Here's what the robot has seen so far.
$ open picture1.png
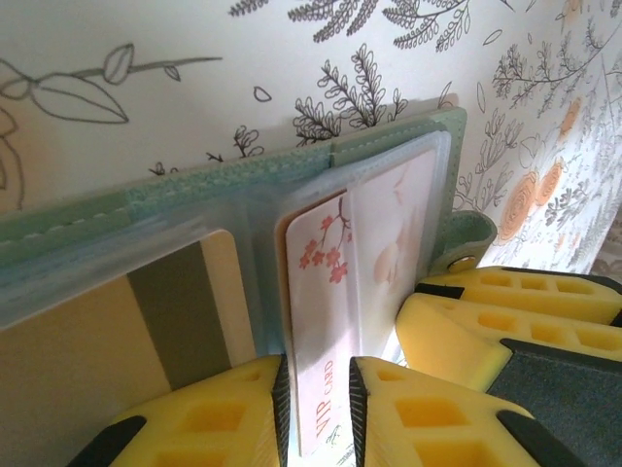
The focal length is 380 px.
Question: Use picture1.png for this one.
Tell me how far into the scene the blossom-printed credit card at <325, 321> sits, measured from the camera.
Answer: about 0.093 m

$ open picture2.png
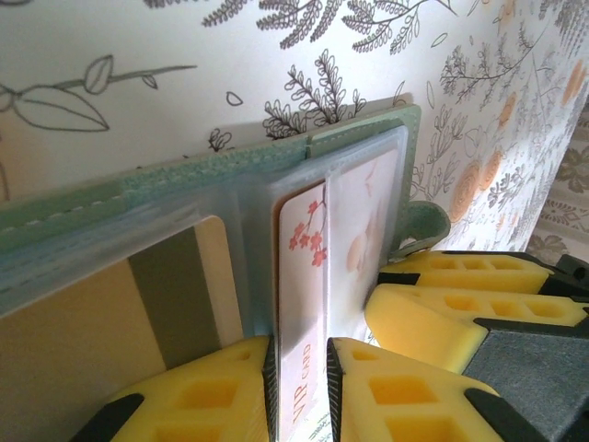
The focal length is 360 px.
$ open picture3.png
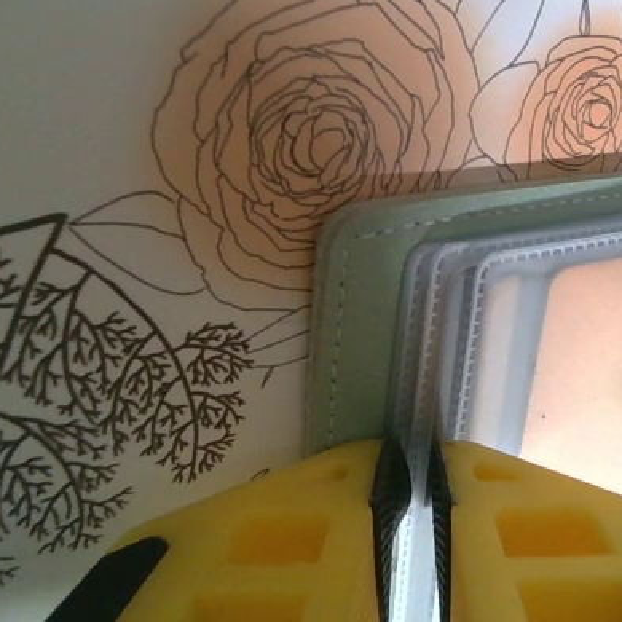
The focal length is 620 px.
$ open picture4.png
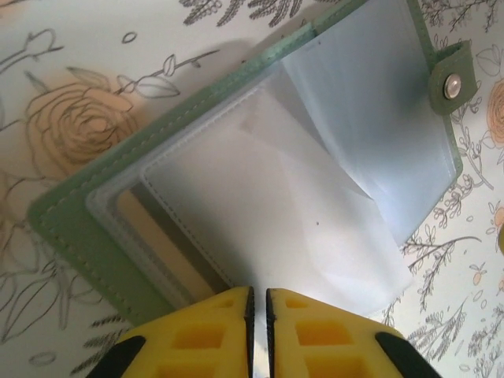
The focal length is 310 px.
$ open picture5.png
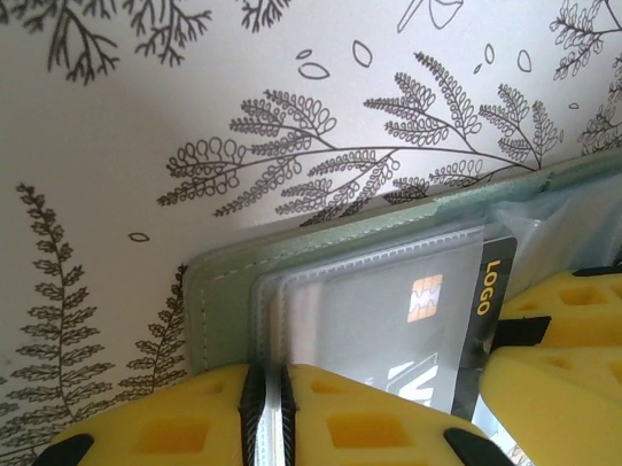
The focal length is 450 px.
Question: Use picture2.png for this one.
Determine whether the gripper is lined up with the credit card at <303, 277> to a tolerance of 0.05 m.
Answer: yes

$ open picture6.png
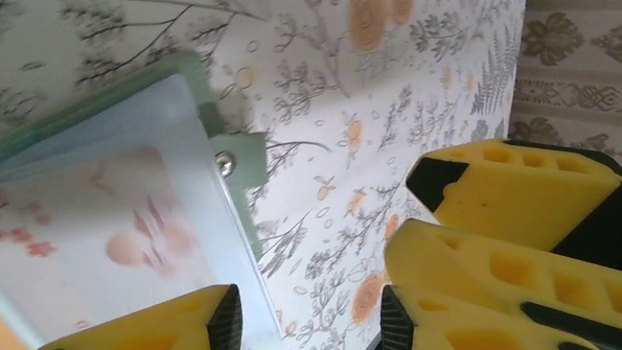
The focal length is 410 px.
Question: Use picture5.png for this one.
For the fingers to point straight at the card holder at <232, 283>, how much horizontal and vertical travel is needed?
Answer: 0.007 m to the left and 0.027 m up

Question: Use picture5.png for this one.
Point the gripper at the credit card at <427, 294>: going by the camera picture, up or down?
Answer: up

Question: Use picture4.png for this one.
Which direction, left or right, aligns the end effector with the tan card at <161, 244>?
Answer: left

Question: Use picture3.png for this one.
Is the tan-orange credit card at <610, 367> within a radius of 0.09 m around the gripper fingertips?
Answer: yes

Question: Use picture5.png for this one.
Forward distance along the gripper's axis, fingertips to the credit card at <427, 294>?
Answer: about 0.015 m

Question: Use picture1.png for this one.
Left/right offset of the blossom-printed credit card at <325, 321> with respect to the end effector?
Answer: 0.001 m to the right

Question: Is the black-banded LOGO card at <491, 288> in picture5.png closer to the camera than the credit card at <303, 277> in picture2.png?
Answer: no

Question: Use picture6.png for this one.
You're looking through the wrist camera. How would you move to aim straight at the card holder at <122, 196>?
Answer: 0.062 m to the left and 0.001 m up

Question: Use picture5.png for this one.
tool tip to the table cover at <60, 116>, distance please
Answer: about 0.066 m

